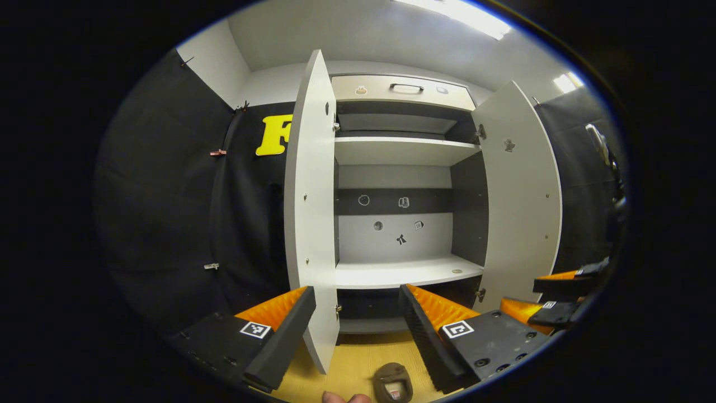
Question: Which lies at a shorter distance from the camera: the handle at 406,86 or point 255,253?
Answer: the handle at 406,86

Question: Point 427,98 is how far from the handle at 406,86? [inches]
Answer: ~3 in

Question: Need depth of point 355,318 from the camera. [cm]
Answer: ~51 cm

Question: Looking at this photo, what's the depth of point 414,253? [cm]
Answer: ~70 cm

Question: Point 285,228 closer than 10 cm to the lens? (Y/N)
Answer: N

